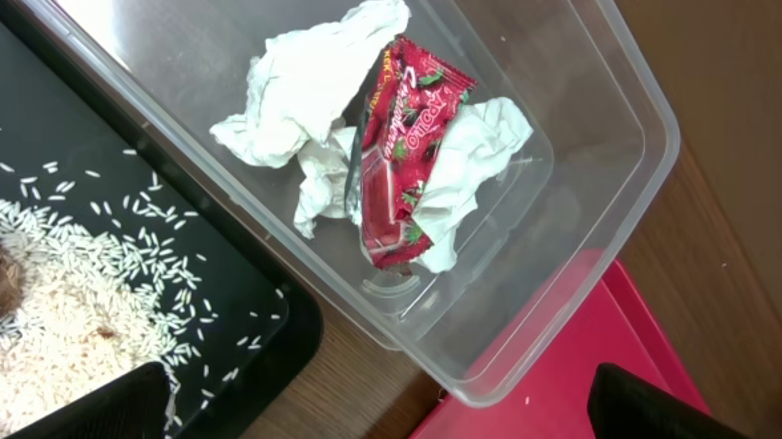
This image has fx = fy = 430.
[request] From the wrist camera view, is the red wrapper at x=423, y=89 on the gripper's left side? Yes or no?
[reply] No
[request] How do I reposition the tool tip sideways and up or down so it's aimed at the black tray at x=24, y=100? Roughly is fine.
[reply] 0.17 meters to the left and 0.04 meters up
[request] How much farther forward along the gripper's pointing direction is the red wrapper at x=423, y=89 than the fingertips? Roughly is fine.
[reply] Around 0.18 meters
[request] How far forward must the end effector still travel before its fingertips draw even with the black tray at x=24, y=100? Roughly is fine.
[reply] Around 0.14 meters
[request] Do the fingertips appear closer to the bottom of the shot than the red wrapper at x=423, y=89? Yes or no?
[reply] Yes
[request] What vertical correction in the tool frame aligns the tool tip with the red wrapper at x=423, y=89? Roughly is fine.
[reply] 0.04 meters up
